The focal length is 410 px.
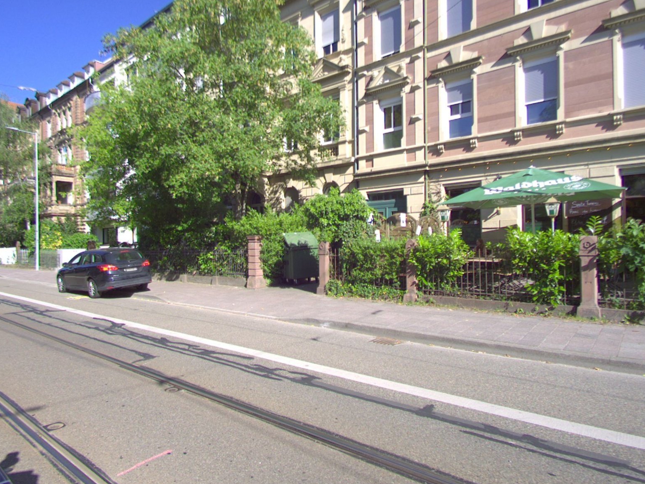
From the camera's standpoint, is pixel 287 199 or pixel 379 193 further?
pixel 287 199

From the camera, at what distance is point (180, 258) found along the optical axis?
16040 millimetres

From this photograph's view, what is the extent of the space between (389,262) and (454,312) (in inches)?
80.4

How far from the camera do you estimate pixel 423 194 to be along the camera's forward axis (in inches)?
629

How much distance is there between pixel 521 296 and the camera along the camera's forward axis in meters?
9.13

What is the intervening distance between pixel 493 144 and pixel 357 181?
5437 mm

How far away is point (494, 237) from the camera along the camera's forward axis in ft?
47.7

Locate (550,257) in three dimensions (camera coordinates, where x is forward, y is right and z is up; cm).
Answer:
(827, 438, -29)

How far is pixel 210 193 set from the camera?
49.1ft

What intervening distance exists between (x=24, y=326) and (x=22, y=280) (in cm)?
1695

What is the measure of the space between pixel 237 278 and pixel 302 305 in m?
4.11

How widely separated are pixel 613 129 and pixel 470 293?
288 inches

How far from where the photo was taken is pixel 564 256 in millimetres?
8137

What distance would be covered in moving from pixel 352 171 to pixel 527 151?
6827 mm

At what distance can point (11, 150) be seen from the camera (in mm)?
33524

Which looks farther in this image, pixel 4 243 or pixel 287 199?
pixel 4 243

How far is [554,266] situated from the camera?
27.4 ft

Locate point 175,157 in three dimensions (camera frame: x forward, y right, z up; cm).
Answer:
(1494, -544, 301)

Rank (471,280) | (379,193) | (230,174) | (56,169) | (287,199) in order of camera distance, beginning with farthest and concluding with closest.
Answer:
(56,169)
(287,199)
(379,193)
(230,174)
(471,280)

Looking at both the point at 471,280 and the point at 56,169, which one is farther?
the point at 56,169

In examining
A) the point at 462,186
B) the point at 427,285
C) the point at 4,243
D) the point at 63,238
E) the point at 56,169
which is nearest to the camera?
the point at 427,285

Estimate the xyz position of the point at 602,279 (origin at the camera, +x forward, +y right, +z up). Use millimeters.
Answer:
(7741, 4989, -655)

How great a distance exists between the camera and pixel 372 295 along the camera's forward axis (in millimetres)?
10541
